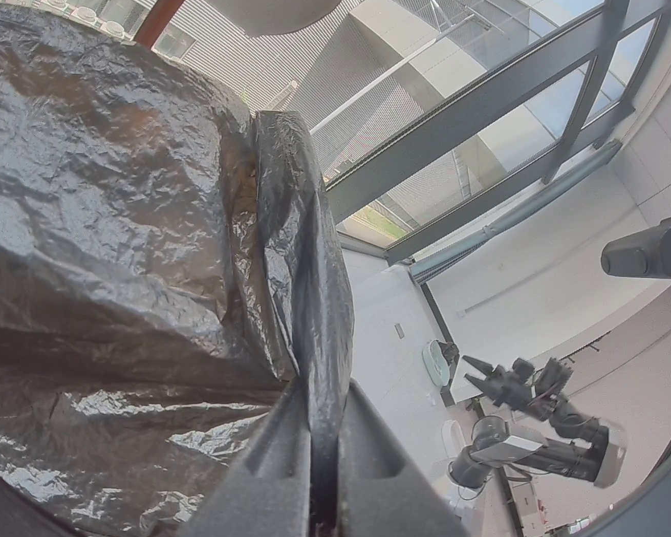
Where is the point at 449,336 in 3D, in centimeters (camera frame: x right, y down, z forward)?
(139.3, 83.8, 312.2)

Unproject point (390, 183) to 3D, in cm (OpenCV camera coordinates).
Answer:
(23.6, -35.8, 108.3)

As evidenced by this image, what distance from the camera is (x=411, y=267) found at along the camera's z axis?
10.851 ft

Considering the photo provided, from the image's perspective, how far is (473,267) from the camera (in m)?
3.05

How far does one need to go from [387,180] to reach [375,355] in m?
0.99

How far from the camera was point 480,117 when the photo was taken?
892 mm

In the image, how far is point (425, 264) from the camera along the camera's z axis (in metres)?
3.19

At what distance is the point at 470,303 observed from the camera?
9.935ft

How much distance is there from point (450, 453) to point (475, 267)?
205.2 cm

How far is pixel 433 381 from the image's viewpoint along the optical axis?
2.24 metres

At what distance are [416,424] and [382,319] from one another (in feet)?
2.46

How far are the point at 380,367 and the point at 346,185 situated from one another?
41.05 inches

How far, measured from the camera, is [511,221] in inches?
104.81

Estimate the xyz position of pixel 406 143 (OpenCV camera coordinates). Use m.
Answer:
(0.307, -0.518, 1.031)

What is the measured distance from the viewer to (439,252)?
10.184 feet

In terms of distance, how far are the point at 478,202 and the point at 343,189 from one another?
1.65 m

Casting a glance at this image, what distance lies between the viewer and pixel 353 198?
3.764ft

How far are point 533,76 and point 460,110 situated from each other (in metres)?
0.36
